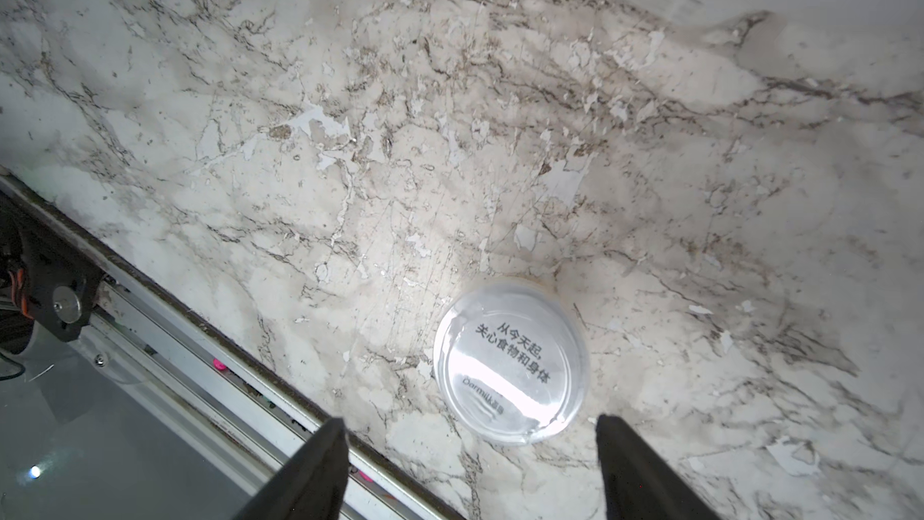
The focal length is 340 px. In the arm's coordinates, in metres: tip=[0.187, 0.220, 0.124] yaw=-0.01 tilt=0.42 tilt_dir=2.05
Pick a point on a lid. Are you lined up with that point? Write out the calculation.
Lid: pixel (511, 353)
Going straight down, the gripper lands at: (494, 351)
Error right in the image ≈ 0.008 m
Error up in the image ≈ -0.001 m
Image right, in the arm's axes = (cos(yaw), sin(yaw)) = (cos(-0.01), sin(-0.01)) = (1.000, -0.010)
Image up, in the arm's axes = (-sin(yaw), cos(yaw)) = (0.010, 1.000)
Move = error right · image right + error up · image up = 0.008 · (1.000, -0.010) + (-0.001) · (0.010, 1.000) = (0.008, -0.001) m
New position = tip + move = (0.187, 0.220) + (0.008, -0.001) = (0.195, 0.219) m
Length of the move = √(0.008² + (-0.001)²) = 0.008 m
Lined up (within 0.02 m)? 0.008 < 0.02, so yes
